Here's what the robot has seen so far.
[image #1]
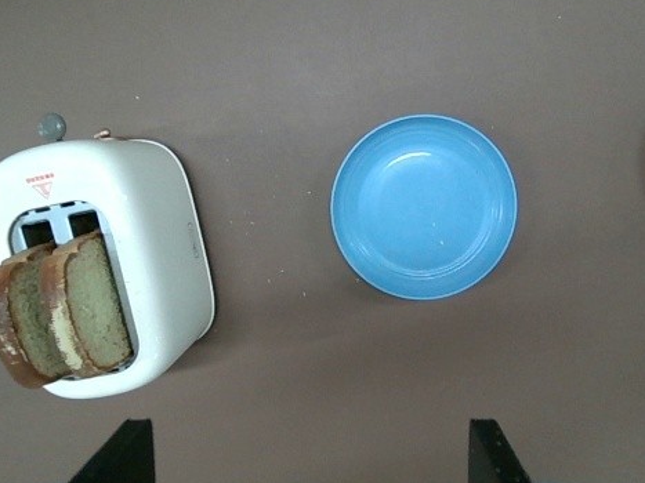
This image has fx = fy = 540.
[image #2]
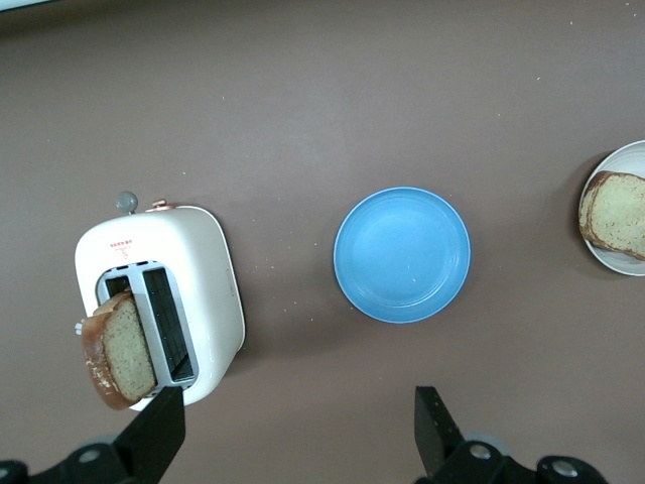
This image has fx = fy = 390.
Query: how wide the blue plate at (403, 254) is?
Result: 20.1 cm
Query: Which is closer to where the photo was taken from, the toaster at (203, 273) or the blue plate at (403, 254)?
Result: The toaster
